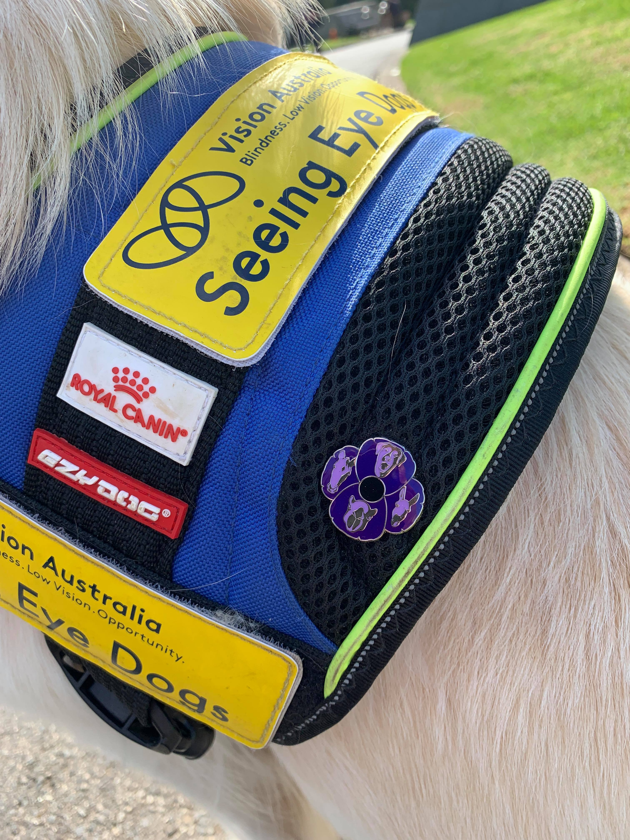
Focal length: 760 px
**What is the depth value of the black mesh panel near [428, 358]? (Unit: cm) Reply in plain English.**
20.9 cm, roughly.

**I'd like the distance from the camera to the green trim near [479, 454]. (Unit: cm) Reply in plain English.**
Estimated at 20.7 cm.

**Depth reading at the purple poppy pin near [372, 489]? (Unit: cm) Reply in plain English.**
Roughly 20.7 cm.

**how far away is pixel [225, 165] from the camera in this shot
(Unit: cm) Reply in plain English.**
Roughly 21.6 cm.

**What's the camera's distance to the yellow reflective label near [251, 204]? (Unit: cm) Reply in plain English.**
The depth is 21.3 cm.

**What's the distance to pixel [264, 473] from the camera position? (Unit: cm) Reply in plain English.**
Around 20.5 cm.

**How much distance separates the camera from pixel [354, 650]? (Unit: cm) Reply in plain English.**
Somewhere near 21.7 cm.

